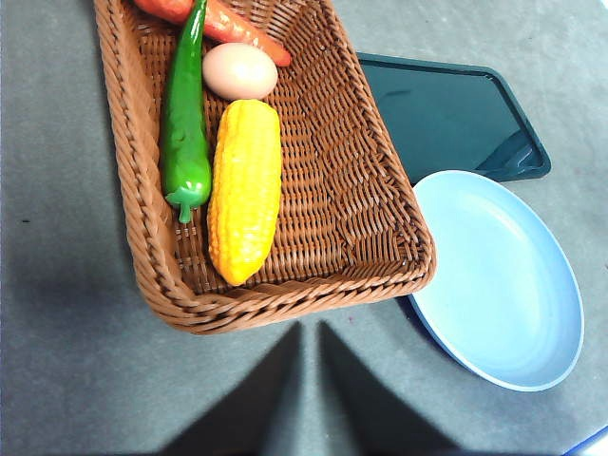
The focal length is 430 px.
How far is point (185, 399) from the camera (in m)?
0.260
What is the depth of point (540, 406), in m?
0.367
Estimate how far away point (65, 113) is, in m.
0.309
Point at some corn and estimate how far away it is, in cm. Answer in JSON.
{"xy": [244, 191], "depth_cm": 27.7}
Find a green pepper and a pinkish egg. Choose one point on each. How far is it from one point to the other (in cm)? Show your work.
Green pepper: pixel (184, 123), depth: about 29.6 cm
Pinkish egg: pixel (238, 70), depth: about 33.1 cm
Difference in the image plane: about 5.8 cm
Depth difference = 33.1 - 29.6 = 3.5 cm
Total distance = sqrt(difference in the image plane^2 + depth difference^2) = sqrt(5.8^2 + 3.5^2) = 6.8 cm
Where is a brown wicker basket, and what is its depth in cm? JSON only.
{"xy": [285, 298], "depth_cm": 24.0}
